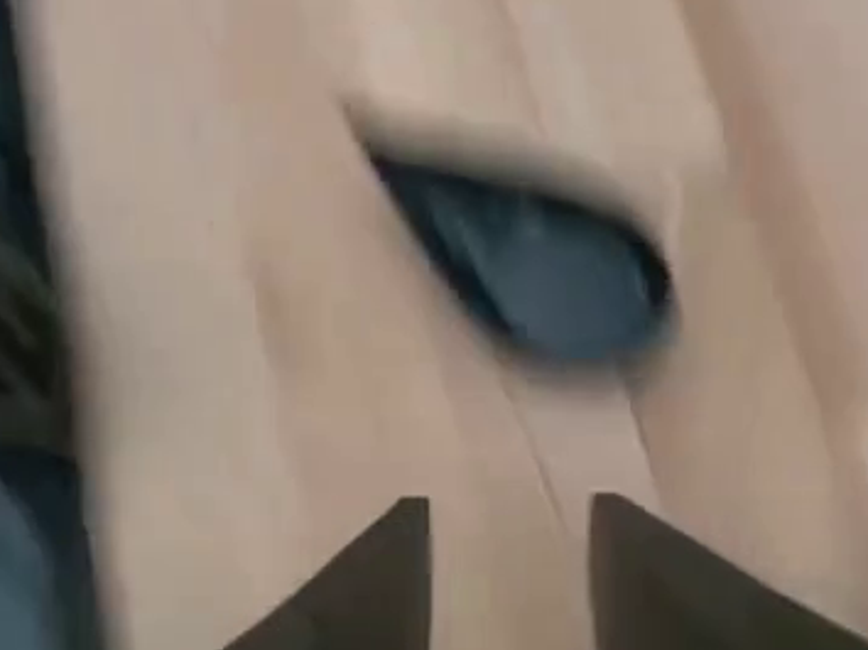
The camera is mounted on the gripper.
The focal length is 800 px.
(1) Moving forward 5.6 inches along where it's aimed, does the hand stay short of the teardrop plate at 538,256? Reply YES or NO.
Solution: NO
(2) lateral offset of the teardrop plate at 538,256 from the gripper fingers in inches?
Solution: right by 0.6 inches
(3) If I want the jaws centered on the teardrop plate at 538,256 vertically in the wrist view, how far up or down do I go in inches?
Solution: up by 0.6 inches
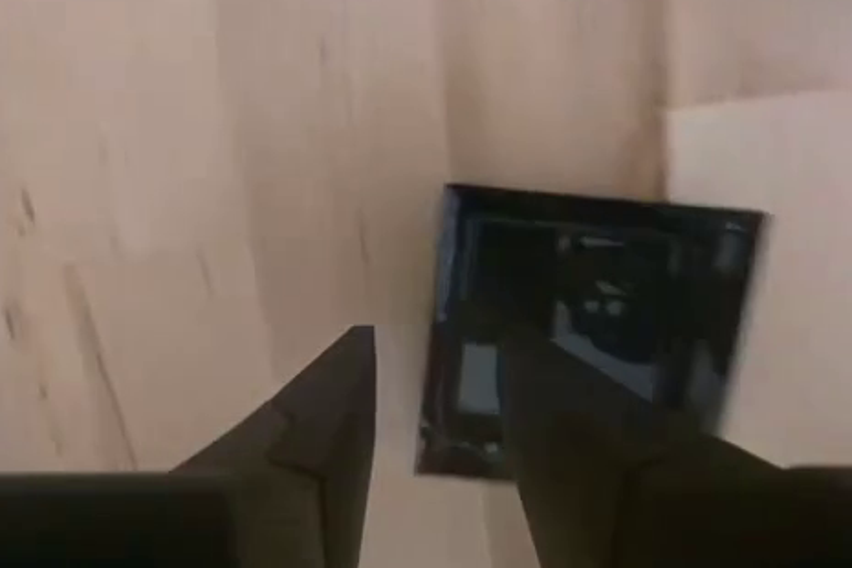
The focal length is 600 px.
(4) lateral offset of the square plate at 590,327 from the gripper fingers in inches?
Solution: right by 1.2 inches
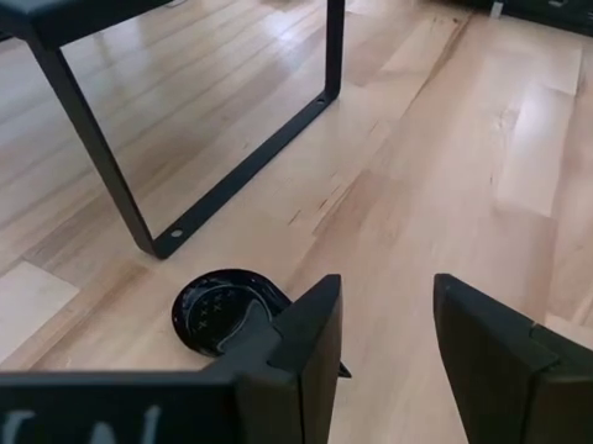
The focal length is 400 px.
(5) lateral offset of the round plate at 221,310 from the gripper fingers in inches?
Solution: left by 3.0 inches
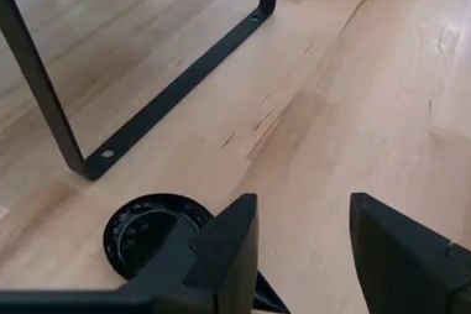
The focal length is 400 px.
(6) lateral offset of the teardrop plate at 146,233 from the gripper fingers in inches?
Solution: left by 2.8 inches
